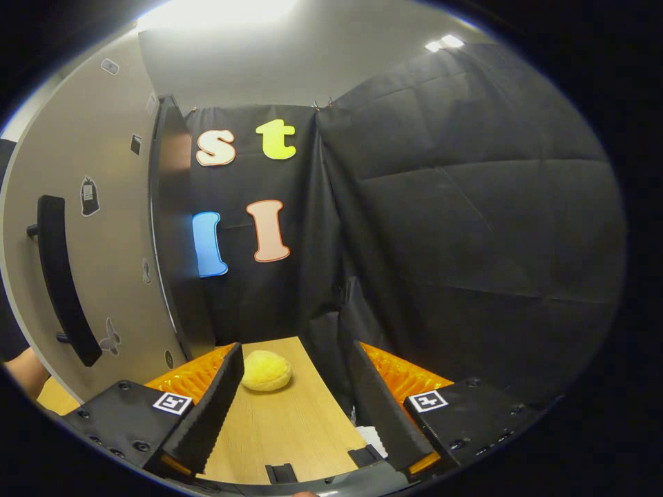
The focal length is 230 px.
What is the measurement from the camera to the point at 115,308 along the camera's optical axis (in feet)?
0.483

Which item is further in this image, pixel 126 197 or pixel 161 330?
pixel 161 330

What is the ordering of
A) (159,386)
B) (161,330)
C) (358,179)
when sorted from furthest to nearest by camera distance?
1. (358,179)
2. (161,330)
3. (159,386)

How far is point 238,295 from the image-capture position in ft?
2.646

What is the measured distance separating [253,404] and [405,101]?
1.049 meters

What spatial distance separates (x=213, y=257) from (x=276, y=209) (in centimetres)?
33.0

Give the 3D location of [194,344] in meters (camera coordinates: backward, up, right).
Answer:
(-0.365, -0.235, -0.285)

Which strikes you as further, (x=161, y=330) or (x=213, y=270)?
(x=213, y=270)

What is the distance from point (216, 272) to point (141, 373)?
63.7 centimetres

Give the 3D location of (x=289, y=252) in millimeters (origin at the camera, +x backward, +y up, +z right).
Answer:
(-880, -17, -170)

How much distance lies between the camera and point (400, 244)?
0.623m

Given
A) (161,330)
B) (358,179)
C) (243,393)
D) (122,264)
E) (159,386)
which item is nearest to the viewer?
(159,386)

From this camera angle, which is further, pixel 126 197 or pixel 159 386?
pixel 126 197

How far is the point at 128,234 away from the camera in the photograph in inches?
8.13

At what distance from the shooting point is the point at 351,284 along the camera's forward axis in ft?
2.721

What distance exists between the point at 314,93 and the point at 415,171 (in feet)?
2.871

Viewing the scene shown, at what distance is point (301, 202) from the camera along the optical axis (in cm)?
90.1

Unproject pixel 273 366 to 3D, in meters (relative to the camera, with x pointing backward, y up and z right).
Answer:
(-0.455, -0.329, -0.131)

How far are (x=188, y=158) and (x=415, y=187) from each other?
676mm

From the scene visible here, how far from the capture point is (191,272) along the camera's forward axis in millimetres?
494

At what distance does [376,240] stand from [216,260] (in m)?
0.578

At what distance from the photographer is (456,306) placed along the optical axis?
0.491 metres

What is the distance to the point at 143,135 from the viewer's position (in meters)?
0.224
